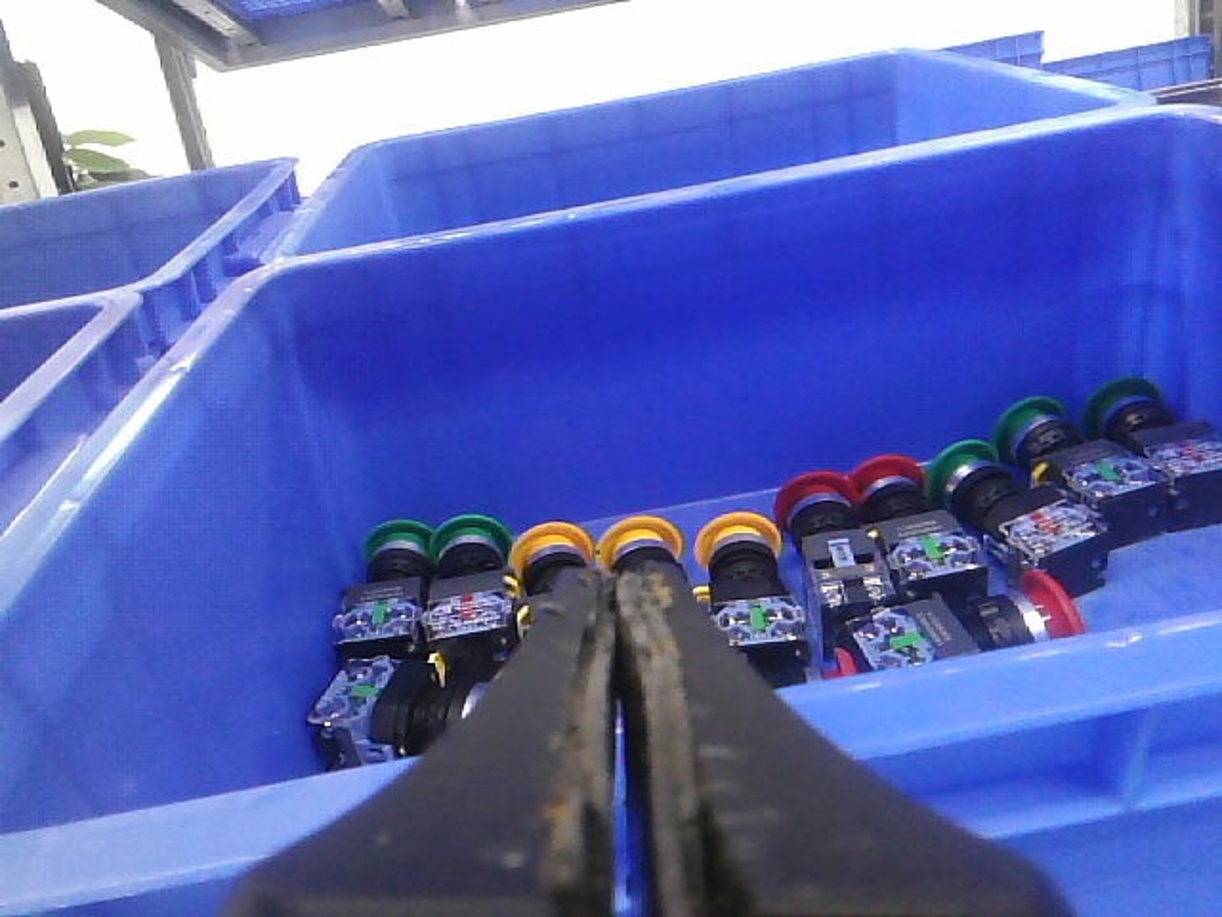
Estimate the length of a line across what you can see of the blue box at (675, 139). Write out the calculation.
Physical size ~ 42.3 cm
Opposite edges: (305, 205), (1044, 74)
Apparent size = sqrt((1044 - 305)**2 + (205 - 74)**2) = 751 px
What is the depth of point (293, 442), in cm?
39.3
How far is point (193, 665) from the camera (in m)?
0.275
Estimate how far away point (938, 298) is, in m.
0.440
